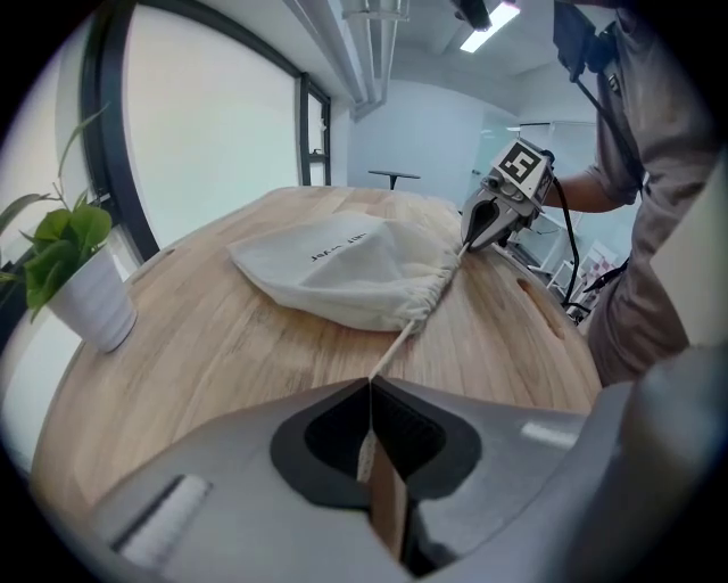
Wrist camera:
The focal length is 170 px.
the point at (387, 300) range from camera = 14.7 centimetres
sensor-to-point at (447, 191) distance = 283.0 centimetres
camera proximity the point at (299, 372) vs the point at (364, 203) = the point at (299, 372)
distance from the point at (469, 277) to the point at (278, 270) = 24.6 centimetres
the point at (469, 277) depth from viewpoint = 21.7 centimetres
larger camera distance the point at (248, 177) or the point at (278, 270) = the point at (248, 177)
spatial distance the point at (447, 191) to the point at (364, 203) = 330.7 centimetres
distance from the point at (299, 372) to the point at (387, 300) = 9.0 centimetres
